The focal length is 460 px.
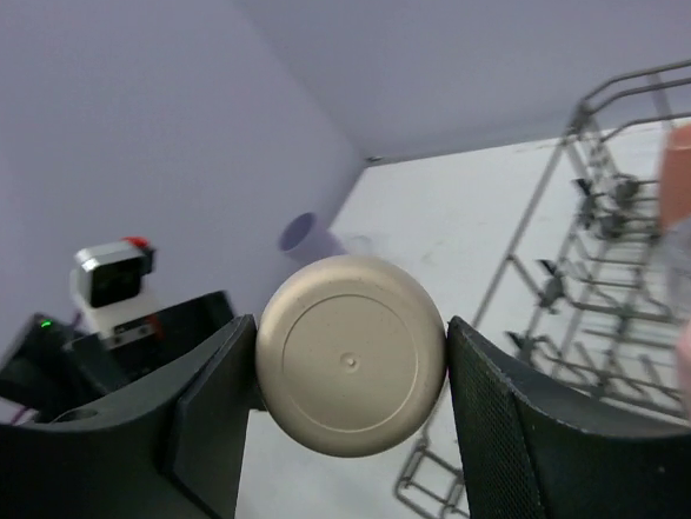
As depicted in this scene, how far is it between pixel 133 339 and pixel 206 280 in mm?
540

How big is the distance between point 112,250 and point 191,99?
573mm

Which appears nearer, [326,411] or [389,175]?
[326,411]

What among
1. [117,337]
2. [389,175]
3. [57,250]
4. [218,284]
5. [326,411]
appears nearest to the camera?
[326,411]

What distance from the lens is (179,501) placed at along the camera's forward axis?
88 millimetres

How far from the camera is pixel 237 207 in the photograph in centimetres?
89.5

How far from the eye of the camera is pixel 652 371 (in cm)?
42.5

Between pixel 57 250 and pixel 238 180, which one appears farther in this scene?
pixel 238 180

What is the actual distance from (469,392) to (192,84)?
852 mm

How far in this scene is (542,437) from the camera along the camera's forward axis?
6.4 cm

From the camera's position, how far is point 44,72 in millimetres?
688

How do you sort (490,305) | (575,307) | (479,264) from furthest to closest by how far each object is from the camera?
(479,264)
(490,305)
(575,307)

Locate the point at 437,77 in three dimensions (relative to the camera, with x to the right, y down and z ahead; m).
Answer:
(0.155, -0.307, 0.777)

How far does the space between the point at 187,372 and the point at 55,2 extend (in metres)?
0.821

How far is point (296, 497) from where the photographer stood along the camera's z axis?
2.014 feet

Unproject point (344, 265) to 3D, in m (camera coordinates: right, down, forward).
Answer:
(0.000, 0.002, 0.130)

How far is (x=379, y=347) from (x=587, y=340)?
1.451 ft

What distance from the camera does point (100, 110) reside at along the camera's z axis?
0.738 meters

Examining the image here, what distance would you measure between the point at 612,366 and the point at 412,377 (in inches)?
16.42

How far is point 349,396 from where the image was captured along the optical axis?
125 mm

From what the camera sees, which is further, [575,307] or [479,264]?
[479,264]

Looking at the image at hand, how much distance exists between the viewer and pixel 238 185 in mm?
893

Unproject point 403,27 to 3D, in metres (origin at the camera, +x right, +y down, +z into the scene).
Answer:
(0.091, -0.367, 0.729)
